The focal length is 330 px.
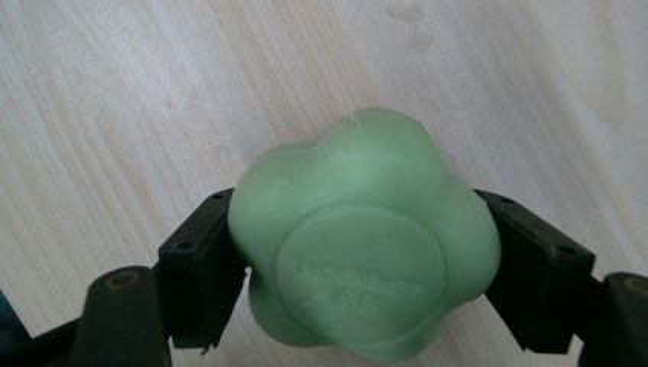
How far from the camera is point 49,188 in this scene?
12.7cm

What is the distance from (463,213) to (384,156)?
0.022 m

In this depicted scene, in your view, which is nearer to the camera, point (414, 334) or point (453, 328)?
point (414, 334)

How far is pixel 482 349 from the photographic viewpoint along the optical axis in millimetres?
133

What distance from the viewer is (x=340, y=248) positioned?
0.066 m

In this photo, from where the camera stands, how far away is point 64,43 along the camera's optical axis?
0.398 feet

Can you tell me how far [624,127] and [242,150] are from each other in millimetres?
141

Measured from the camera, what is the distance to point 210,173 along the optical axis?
0.126 metres

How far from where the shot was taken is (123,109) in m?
0.124

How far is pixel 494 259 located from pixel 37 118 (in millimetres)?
160

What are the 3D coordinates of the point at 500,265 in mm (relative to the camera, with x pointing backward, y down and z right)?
(-81, 20, 43)

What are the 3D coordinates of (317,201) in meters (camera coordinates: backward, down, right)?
(-0.065, 0.004, -0.001)

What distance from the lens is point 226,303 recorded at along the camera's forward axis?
0.256 ft

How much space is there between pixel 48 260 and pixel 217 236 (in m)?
0.105

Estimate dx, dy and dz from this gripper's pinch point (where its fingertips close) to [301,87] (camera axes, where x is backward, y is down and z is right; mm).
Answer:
(-10, -42, -17)

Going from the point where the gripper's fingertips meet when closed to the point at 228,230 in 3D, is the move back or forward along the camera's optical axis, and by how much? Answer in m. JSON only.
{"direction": "back", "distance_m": 0.035}

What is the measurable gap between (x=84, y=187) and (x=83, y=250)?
25 mm

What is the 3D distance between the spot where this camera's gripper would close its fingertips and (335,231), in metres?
0.048

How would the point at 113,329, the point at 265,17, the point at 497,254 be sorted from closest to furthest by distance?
the point at 113,329 → the point at 497,254 → the point at 265,17

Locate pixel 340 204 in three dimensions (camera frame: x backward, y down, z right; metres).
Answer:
(-0.064, 0.004, 0.003)

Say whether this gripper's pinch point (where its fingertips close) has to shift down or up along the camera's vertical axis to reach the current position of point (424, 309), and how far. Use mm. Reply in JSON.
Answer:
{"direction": "down", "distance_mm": 20}

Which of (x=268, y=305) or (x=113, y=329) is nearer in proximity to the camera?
(x=113, y=329)

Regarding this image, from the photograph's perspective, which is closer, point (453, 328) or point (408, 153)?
point (408, 153)

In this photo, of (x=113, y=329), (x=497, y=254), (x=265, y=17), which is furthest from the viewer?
(x=265, y=17)

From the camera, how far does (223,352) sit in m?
0.134

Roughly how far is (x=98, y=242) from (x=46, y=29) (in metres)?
0.081

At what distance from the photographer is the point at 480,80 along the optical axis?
0.120 metres
